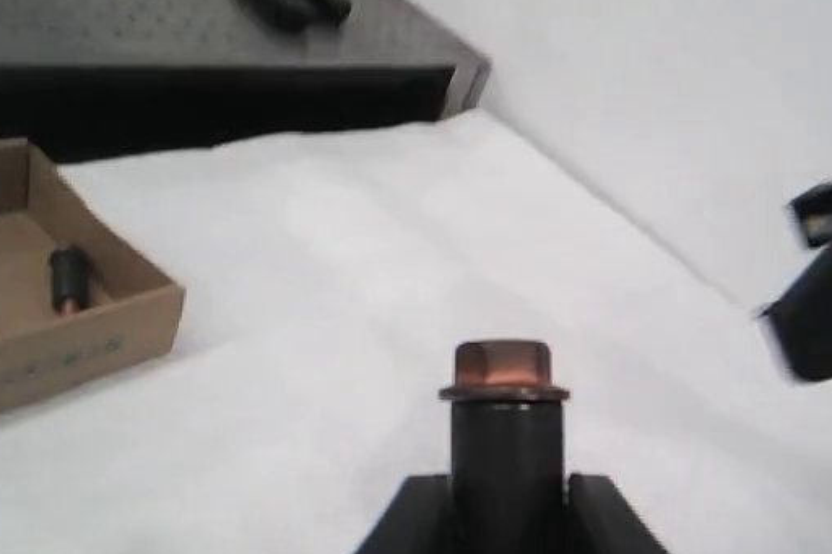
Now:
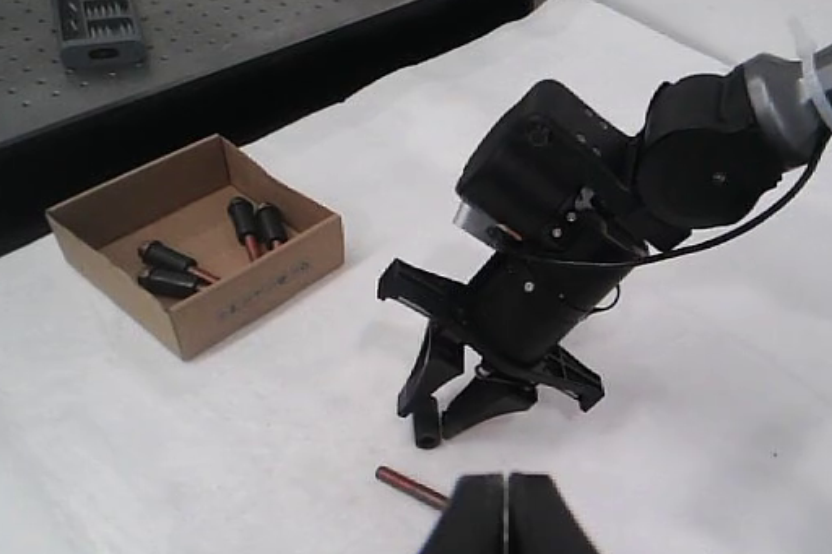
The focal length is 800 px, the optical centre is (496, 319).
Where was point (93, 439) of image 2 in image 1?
out of view
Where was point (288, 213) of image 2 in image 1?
[103, 268]
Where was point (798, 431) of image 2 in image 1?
out of view
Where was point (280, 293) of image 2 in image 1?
[64, 377]
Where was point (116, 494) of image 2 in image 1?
out of view
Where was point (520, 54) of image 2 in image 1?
[427, 159]
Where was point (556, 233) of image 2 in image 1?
moved
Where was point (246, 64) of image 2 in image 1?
[93, 69]
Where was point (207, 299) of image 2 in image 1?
out of view
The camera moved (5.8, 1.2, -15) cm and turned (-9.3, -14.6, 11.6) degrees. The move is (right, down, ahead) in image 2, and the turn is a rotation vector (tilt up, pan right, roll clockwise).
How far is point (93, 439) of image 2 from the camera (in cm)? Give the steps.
Same point in image 1: out of view, so can't triangulate
Depth ≈ 52.2 cm
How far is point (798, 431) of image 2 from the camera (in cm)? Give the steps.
Same point in image 1: out of view, so can't triangulate
Depth ≈ 57.2 cm
